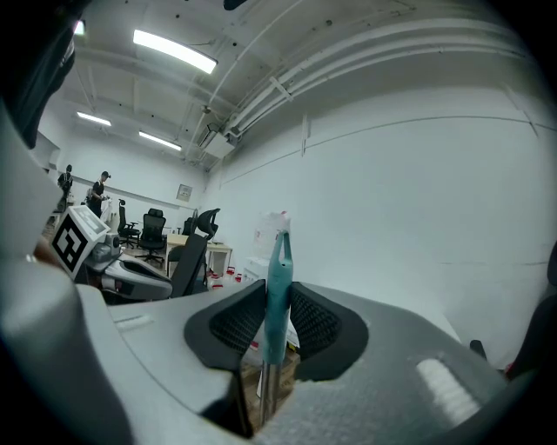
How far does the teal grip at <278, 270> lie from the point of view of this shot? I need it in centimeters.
about 10.0 cm
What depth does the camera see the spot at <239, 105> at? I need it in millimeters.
about 1833 mm
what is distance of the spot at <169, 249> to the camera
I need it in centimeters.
about 142.0 cm
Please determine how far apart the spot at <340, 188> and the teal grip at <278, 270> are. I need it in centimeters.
about 107.5 cm
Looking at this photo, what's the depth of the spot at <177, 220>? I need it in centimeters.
about 395.6 cm
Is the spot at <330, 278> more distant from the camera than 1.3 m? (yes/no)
no
